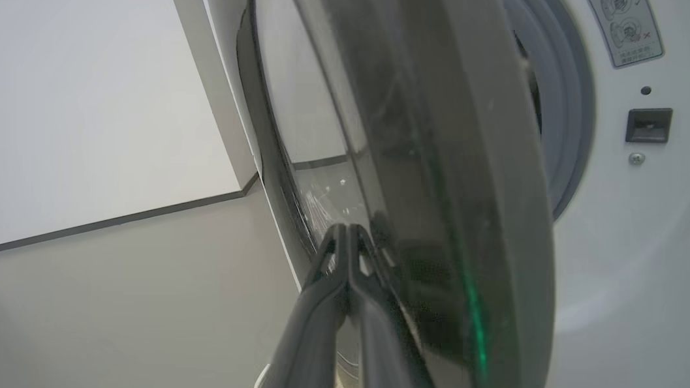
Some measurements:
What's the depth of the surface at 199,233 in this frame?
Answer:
121.2 cm
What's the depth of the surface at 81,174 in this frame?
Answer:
137.3 cm
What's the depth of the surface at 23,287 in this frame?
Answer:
111.8 cm
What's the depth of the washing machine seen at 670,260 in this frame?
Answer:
18.8 cm
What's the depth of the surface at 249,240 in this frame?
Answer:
110.2 cm
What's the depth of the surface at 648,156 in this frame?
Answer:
18.1 cm
